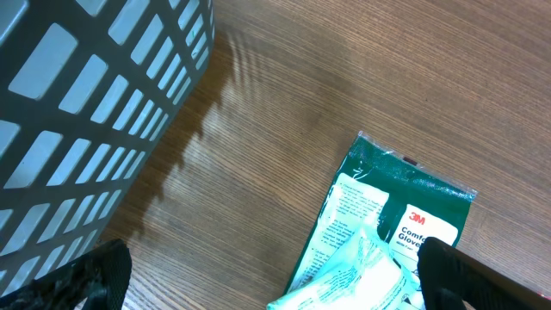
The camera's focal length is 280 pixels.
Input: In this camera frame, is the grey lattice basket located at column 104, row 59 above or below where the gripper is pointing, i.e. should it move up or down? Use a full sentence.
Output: Seen from the hand camera, aiming at the grey lattice basket calls for a shift up.
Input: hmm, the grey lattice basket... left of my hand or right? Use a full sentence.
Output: For alignment with the grey lattice basket, the direction of travel is left.
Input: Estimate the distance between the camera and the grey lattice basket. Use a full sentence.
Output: The distance between the lens and the grey lattice basket is 5 inches.
